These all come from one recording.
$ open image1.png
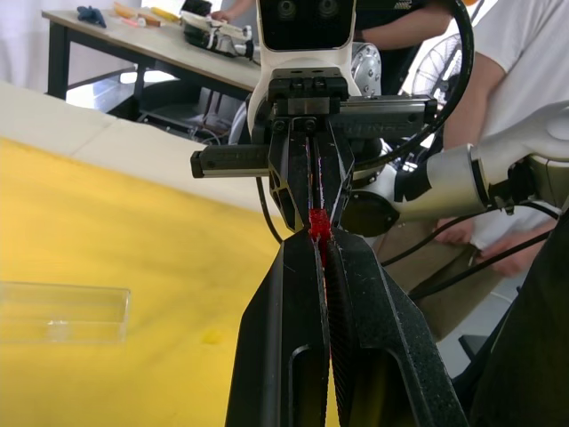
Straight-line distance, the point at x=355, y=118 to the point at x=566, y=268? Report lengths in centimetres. 19.7 cm.
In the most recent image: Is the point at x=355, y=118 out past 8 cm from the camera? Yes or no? Yes.
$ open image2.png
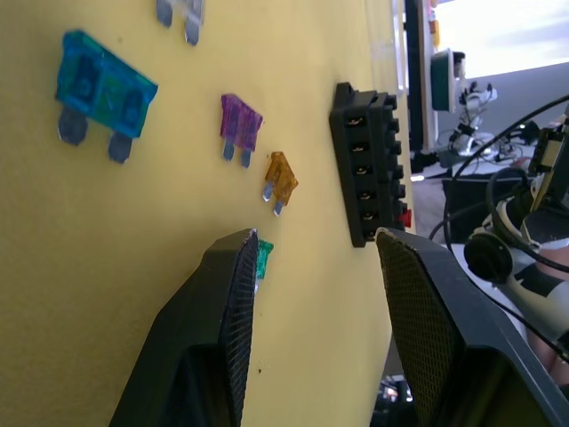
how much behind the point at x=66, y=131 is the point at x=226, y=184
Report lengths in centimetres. 4.8 cm.
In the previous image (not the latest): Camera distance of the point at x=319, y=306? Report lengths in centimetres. 6.5 cm.
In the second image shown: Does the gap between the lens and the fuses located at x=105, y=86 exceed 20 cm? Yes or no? No.
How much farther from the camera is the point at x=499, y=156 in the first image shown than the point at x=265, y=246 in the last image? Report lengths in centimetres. 15.9 cm.
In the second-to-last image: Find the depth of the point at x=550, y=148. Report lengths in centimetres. 25.8 cm.
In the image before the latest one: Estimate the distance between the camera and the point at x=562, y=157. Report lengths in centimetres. 25.2 cm.
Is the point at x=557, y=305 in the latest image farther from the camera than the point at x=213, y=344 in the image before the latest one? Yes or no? Yes.
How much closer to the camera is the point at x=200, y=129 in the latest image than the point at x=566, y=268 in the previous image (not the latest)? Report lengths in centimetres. 13.7 cm.
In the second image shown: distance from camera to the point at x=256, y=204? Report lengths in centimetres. 13.0 cm.
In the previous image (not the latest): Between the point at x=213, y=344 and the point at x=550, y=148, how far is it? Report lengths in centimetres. 30.8 cm.
